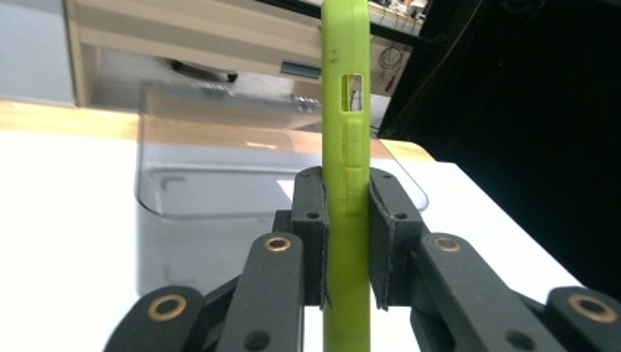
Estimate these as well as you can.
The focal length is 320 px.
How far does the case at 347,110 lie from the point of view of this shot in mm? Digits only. 94
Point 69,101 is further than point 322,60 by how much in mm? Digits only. 1157
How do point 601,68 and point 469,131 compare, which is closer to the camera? point 601,68
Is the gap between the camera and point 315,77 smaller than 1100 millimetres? no
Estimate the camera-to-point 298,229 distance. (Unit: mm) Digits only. 78
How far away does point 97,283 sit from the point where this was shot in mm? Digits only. 231
